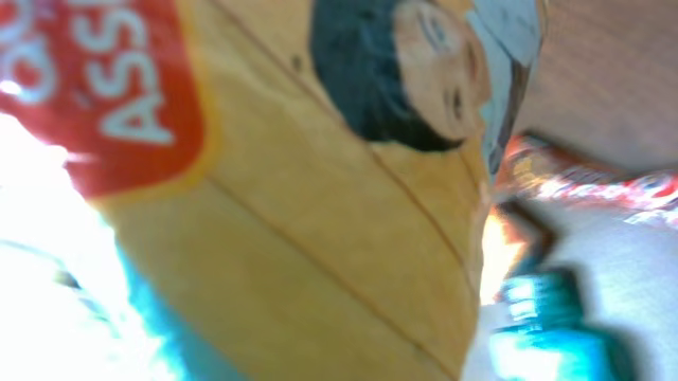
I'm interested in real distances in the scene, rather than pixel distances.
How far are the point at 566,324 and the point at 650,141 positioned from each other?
0.436 feet

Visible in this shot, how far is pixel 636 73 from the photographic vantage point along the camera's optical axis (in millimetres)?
216

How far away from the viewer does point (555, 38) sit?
10.30 inches

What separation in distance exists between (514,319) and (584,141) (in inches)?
5.53

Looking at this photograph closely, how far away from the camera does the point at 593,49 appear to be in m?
0.24

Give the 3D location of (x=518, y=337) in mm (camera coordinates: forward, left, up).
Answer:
(253, -136, -110)

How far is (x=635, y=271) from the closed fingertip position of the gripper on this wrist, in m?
0.22

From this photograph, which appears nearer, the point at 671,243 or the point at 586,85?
the point at 671,243

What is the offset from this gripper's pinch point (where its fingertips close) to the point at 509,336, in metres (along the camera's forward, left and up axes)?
(0.164, -0.132, -0.077)

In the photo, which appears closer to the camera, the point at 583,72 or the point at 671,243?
the point at 671,243

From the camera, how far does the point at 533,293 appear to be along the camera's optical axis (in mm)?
251

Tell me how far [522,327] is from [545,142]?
0.468 ft

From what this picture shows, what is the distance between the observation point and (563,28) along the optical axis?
0.26 meters

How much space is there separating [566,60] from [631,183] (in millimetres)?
105

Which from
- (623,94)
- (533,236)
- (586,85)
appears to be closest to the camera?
(623,94)

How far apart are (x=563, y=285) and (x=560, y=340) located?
0.04 m

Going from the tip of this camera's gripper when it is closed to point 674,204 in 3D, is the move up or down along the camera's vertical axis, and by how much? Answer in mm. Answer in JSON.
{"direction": "up", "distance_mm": 27}

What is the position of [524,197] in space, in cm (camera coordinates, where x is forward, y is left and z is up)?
(28.2, -15.6, -0.7)

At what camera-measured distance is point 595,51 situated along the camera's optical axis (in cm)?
23.6

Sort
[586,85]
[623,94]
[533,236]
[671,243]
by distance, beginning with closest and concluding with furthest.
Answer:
[671,243] < [623,94] < [586,85] < [533,236]

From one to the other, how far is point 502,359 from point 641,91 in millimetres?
208

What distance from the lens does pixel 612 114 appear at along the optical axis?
227mm

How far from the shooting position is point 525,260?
0.872ft

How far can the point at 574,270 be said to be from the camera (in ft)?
0.81

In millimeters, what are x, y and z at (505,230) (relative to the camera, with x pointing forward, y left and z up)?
(272, -135, -33)
